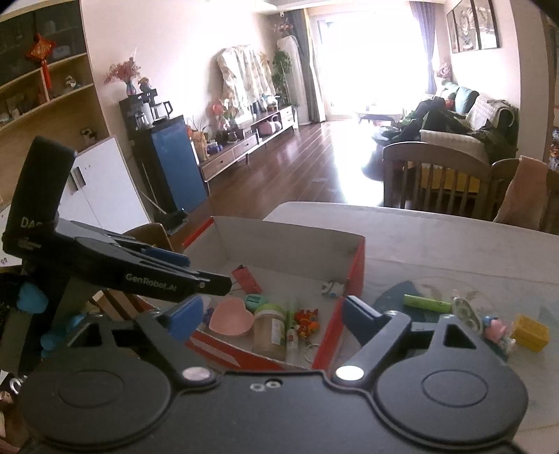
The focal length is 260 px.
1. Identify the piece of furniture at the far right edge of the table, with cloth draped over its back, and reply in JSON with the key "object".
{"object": "wooden chair"}
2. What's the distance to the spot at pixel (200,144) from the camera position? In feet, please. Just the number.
8.3
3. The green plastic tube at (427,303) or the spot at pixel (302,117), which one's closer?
green plastic tube at (427,303)
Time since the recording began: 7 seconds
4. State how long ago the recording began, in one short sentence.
The recording began 7 seconds ago.
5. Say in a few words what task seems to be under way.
sorting small items into a box
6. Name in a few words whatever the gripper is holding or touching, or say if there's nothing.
nothing
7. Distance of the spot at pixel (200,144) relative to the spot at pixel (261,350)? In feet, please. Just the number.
8.5
